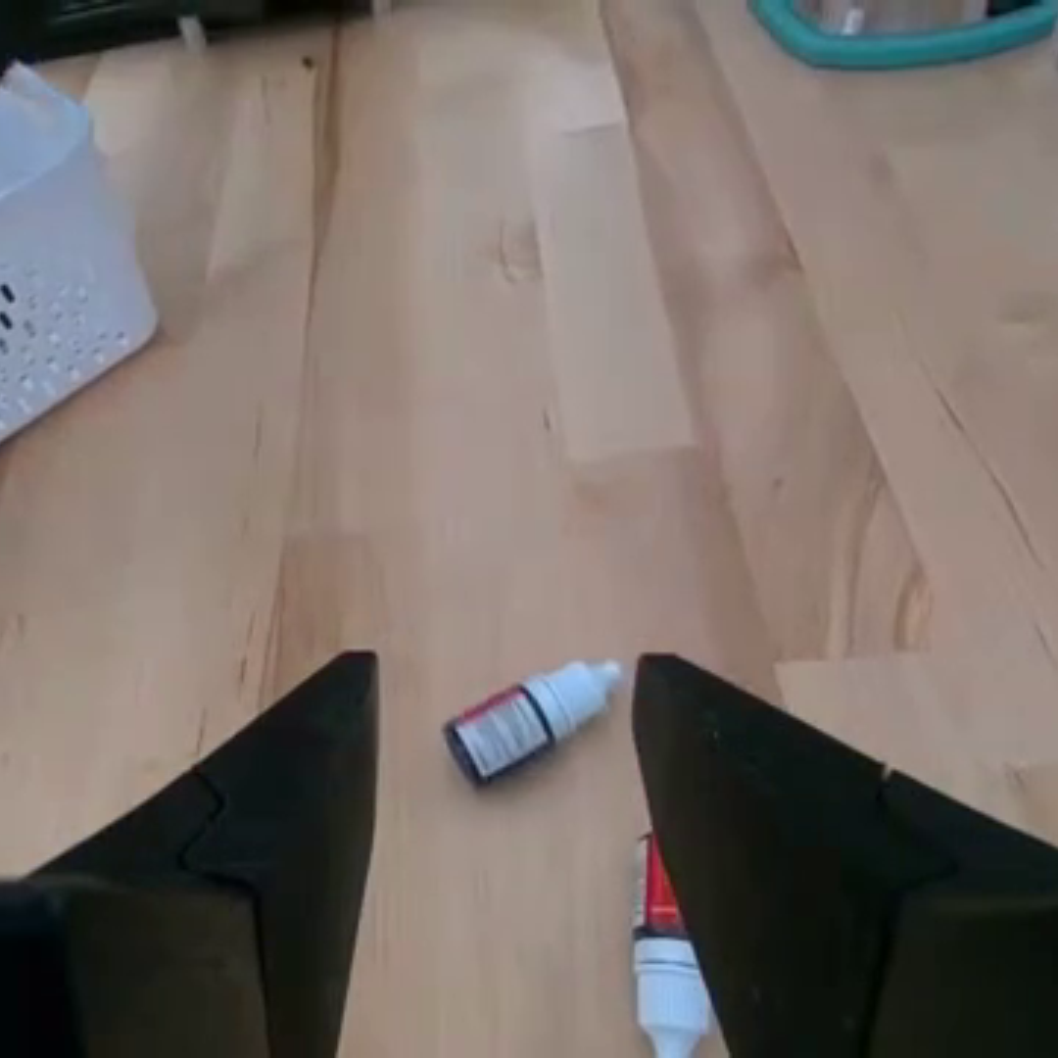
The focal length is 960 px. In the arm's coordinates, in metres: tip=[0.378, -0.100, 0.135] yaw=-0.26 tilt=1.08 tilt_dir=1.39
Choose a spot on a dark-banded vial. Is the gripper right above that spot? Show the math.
Dark-banded vial: at (527, 721)
Where the gripper would land: (564, 1025)
Gap right in the picture ≈ -0.002 m
Gap up in the picture ≈ 0.067 m
Picture right, in the arm's axes = (cos(yaw), sin(yaw)) = (cos(-0.26), sin(-0.26)) = (0.966, -0.257)
Picture up, in the arm's axes = (-sin(yaw), cos(yaw)) = (0.257, 0.966)
Move = gap right · picture right + gap up · picture up = -0.002 · (0.966, -0.257) + 0.067 · (0.257, 0.966) = (0.015, 0.065) m
New position = tip + move = (0.378, -0.100) + (0.015, 0.065) = (0.393, -0.035) m
Length of the move = √(0.015² + 0.065²) = 0.067 m
Lined up (within 0.02 m)? 0.067 ≥ 0.02, so no
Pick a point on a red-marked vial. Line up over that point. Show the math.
Red-marked vial: at (659, 956)
Where the gripper would land: (564, 1025)
Gap right in the picture ≈ 0.022 m
Gap up in the picture ≈ 0.009 m
Picture right, in the arm's axes = (cos(yaw), sin(yaw)) = (cos(-0.26), sin(-0.26)) = (0.966, -0.257)
Picture up, in the arm's axes = (-sin(yaw), cos(yaw)) = (0.257, 0.966)
Move = gap right · picture right + gap up · picture up = 0.022 · (0.966, -0.257) + 0.009 · (0.257, 0.966) = (0.024, 0.003) m
New position = tip + move = (0.378, -0.100) + (0.024, 0.003) = (0.402, -0.097) m
Length of the move = √(0.024² + 0.003²) = 0.024 m
Lined up before moving (within 0.02 m)? 0.024 ≥ 0.02, so no
